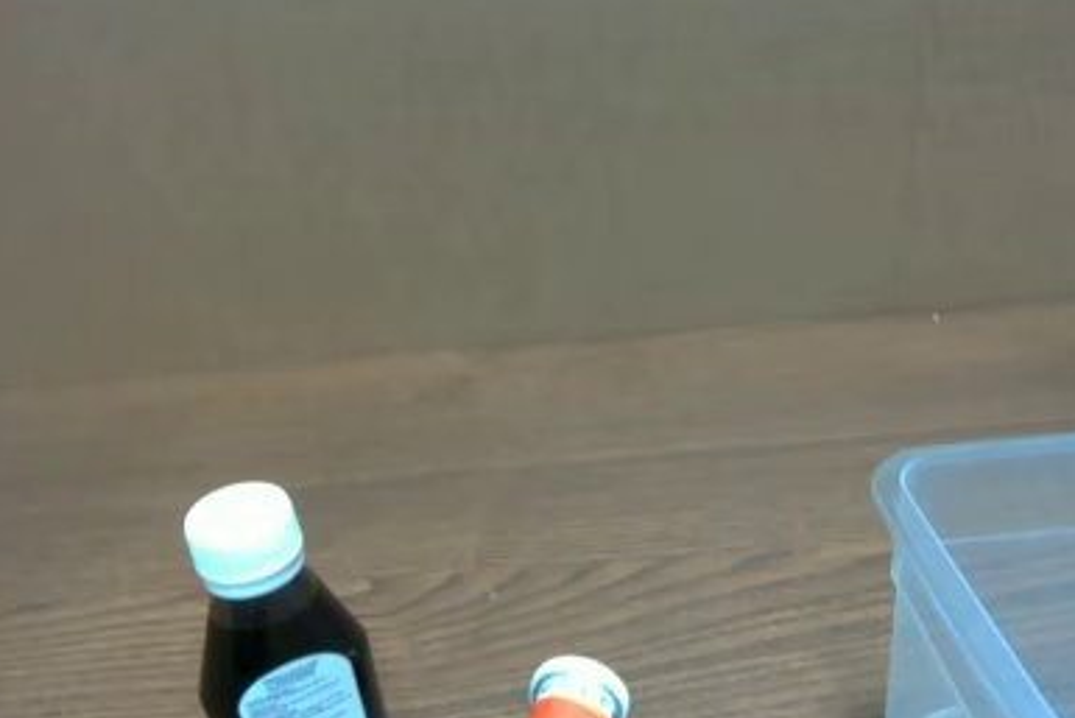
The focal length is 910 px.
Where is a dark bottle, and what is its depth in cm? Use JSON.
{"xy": [288, 683], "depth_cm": 26.7}
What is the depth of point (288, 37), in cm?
51.1
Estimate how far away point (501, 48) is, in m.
0.518
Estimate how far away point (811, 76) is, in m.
0.529
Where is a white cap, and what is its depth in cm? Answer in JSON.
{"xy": [247, 540], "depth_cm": 25.1}
